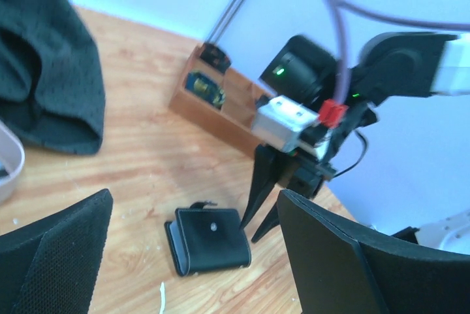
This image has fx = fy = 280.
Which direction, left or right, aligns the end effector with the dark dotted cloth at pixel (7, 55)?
left
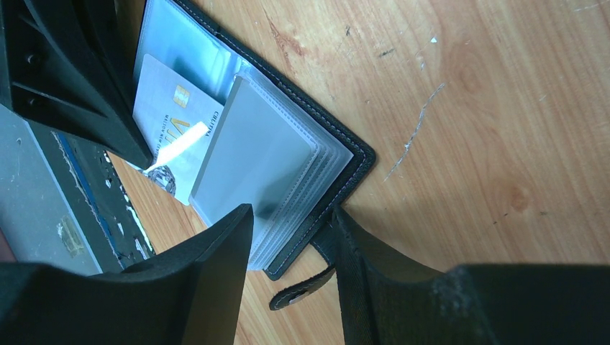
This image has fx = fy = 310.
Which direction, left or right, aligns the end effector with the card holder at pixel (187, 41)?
left
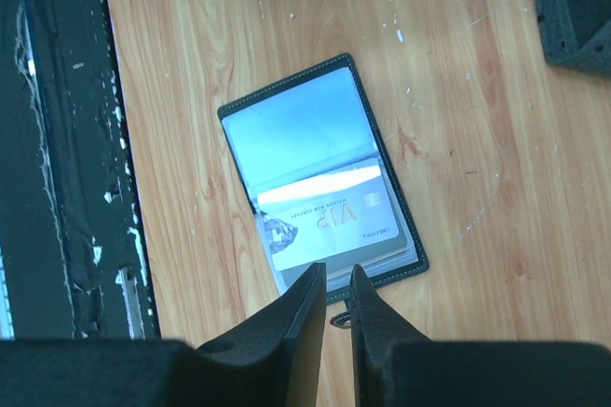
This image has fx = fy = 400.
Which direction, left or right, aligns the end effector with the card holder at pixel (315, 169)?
left
